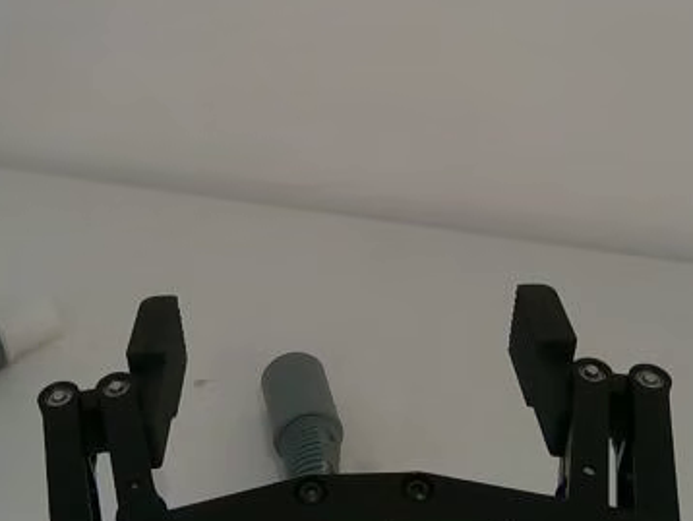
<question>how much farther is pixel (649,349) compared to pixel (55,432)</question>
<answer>approximately 234 mm</answer>
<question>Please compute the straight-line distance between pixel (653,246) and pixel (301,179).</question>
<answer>approximately 209 mm</answer>
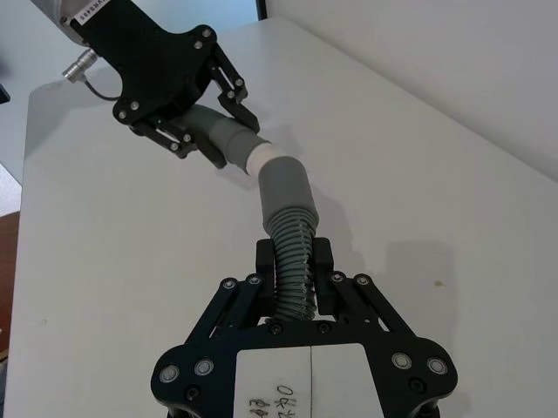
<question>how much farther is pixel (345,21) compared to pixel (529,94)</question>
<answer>approximately 216 mm</answer>
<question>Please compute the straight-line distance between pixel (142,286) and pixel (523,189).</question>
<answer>approximately 355 mm</answer>
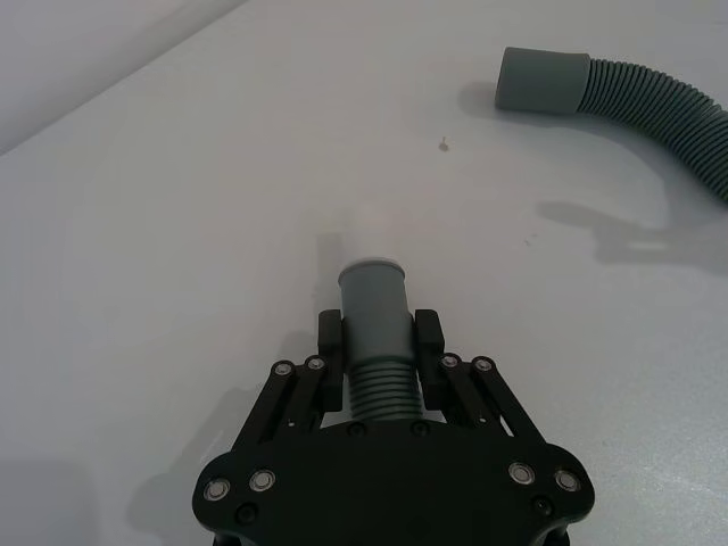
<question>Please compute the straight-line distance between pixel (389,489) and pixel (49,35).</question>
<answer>approximately 248 mm</answer>
